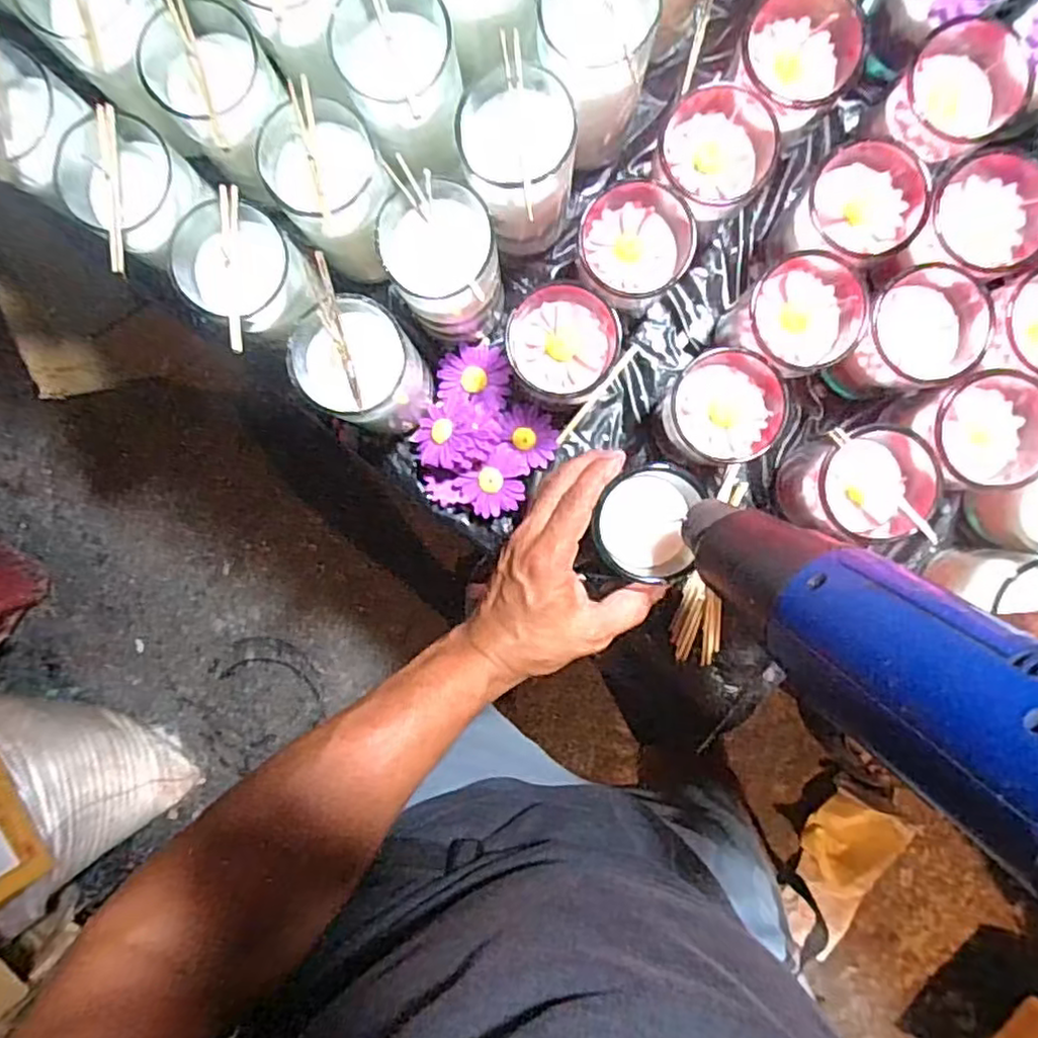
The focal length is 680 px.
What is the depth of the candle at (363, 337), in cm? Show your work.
Opposite edges: (314, 252), (411, 430)
True size ≈ 13.1 cm
Apparent size = √((411 − 314)² + (430 − 252)²) = 203 px
Distance from the camera = focal length × true size ÷ apparent size = 680 × 13.1 ÷ 203 = 43.9 cm
